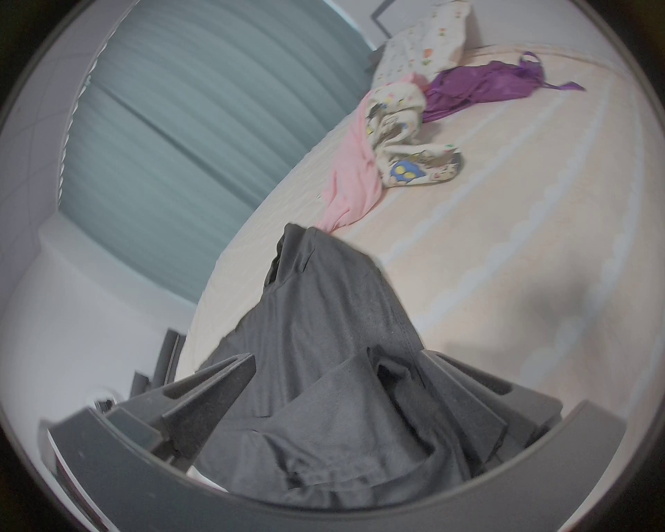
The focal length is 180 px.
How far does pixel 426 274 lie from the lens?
146 mm

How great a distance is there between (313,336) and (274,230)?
42.1 centimetres

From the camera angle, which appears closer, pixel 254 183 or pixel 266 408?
pixel 266 408

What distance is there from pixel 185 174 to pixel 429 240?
72.56 inches

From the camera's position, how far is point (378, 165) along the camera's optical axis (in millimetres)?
238

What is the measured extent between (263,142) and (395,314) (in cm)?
154.4

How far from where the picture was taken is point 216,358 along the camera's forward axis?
1.185 feet

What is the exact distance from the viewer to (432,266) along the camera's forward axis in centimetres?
14.5

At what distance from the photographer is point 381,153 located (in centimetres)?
23.3

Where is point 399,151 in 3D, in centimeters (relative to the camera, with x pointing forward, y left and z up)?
(20.4, -8.9, 15.0)

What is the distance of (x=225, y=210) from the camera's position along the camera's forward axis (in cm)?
146.2

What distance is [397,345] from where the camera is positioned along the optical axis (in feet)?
0.427

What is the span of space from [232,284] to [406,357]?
23.86 inches

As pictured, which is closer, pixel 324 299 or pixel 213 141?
pixel 324 299

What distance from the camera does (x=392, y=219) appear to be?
0.206 metres

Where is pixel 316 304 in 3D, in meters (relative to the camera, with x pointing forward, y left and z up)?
(0.212, 0.019, -0.046)

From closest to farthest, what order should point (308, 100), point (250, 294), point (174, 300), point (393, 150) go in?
point (393, 150), point (250, 294), point (308, 100), point (174, 300)

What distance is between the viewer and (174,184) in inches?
46.58

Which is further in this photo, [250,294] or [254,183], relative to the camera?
[254,183]

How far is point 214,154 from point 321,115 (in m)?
0.903

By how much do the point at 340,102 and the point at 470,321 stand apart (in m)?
1.627

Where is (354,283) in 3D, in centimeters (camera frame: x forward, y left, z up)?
(18.1, -2.3, -1.8)

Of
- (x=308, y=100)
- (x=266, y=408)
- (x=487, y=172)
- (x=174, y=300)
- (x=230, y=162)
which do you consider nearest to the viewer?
(x=487, y=172)
